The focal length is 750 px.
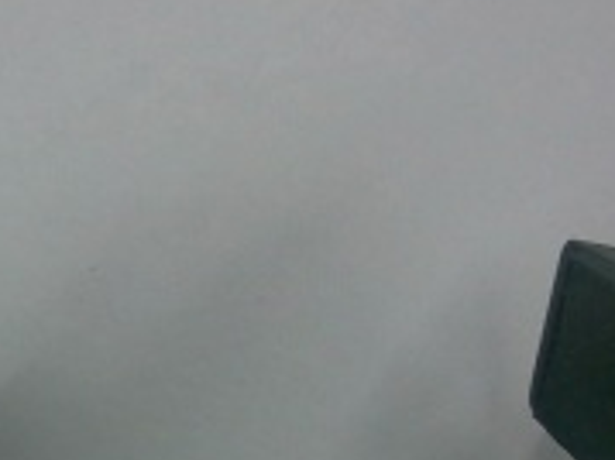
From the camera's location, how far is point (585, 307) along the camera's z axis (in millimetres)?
87

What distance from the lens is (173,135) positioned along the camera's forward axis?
0.139 m

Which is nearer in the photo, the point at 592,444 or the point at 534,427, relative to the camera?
the point at 592,444

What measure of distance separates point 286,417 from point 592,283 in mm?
47

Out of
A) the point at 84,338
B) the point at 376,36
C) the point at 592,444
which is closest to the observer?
the point at 592,444

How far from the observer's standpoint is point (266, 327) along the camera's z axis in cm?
12.0

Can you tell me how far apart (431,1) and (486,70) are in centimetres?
2.1

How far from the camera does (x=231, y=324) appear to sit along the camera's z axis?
120 mm

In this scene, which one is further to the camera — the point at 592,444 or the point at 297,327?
the point at 297,327

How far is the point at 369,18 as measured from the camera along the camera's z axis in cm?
16.4

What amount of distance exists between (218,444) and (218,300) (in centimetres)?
2.4

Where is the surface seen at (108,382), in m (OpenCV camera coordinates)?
(-0.030, 0.023, 0.110)

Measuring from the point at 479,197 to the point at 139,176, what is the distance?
0.060 m

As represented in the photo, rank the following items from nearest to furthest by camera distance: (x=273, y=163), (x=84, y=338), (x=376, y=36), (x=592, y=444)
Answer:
(x=592, y=444) < (x=84, y=338) < (x=273, y=163) < (x=376, y=36)

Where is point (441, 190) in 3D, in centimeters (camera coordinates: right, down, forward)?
(2.3, -0.7, 14.1)

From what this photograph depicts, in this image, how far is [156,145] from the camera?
0.451 ft

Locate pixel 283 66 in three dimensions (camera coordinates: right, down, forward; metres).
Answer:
(-0.005, -0.032, 0.153)

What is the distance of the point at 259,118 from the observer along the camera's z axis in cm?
14.5

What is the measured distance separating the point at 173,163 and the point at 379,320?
0.151ft

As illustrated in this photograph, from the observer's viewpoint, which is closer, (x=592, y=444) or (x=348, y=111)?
(x=592, y=444)

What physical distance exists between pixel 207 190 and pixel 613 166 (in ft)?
0.241

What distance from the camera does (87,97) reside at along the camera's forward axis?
0.142 meters

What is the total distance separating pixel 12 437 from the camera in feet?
0.337
